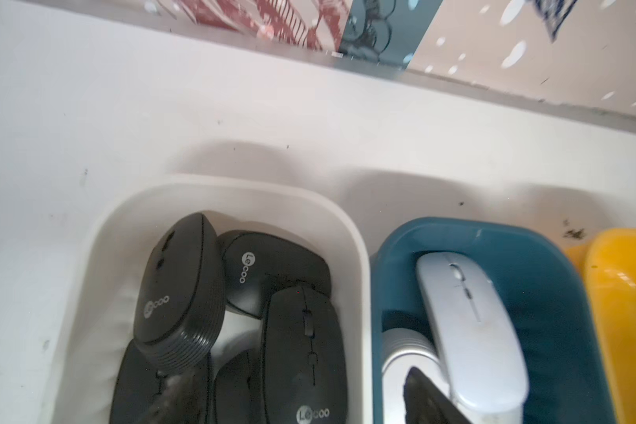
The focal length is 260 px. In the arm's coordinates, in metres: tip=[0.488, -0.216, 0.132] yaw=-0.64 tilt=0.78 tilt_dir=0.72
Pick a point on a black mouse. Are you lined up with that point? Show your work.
Black mouse: at (298, 378)
Spot straight below the gripper: (278, 354)
Gap right in the picture: about 0.011 m
Gap up in the picture: about -0.012 m
Picture right, in the arm's axes = (cos(yaw), sin(yaw)) = (cos(-0.64), sin(-0.64)) = (0.802, -0.597)
Picture up, in the arm's axes = (-sin(yaw), cos(yaw)) = (0.597, 0.802)
Move = gap right * picture right + gap up * picture up = 0.011 * (0.802, -0.597) + (-0.012) * (0.597, 0.802) = (0.002, -0.016) m
Target = tip + move = (0.488, -0.216) + (0.002, -0.016) = (0.490, -0.232) m
Distance to move = sqrt(0.002^2 + (-0.016)^2) = 0.016 m
Lined up (within 0.02 m)? 0.016 < 0.02, so yes
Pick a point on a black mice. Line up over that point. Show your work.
Black mice: at (180, 300)
Spot straight below the gripper: (278, 354)
Gap right in the picture: about -0.055 m
Gap up in the picture: about 0.029 m
Picture right, in the arm's axes = (cos(yaw), sin(yaw)) = (cos(-0.64), sin(-0.64)) = (0.802, -0.597)
Picture up, in the arm's axes = (-sin(yaw), cos(yaw)) = (0.597, 0.802)
Move = gap right * picture right + gap up * picture up = -0.055 * (0.802, -0.597) + 0.029 * (0.597, 0.802) = (-0.027, 0.056) m
Target = tip + move = (0.488, -0.216) + (-0.027, 0.056) = (0.461, -0.160) m
Distance to move = sqrt((-0.027)^2 + 0.056^2) = 0.062 m
Lined up before the move (within 0.02 m)? 0.062 >= 0.02, so no
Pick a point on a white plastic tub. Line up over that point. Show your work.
White plastic tub: at (293, 213)
Spot straight below the gripper: (278, 354)
Gap right in the picture: about 0.010 m
Gap up in the picture: about 0.085 m
Picture right, in the arm's axes = (cos(yaw), sin(yaw)) = (cos(-0.64), sin(-0.64)) = (0.802, -0.597)
Picture up, in the arm's axes = (-sin(yaw), cos(yaw)) = (0.597, 0.802)
Move = gap right * picture right + gap up * picture up = 0.010 * (0.802, -0.597) + 0.085 * (0.597, 0.802) = (0.059, 0.062) m
Target = tip + move = (0.488, -0.216) + (0.059, 0.062) = (0.547, -0.154) m
Distance to move = sqrt(0.059^2 + 0.062^2) = 0.086 m
Lined up before the move (within 0.02 m)? 0.086 >= 0.02, so no
